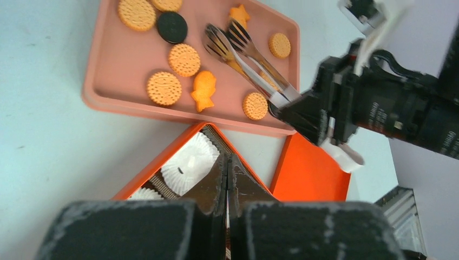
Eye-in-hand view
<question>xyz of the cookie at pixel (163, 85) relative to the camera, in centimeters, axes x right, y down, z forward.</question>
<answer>(-9.4, -6.3, 32.4)</answer>
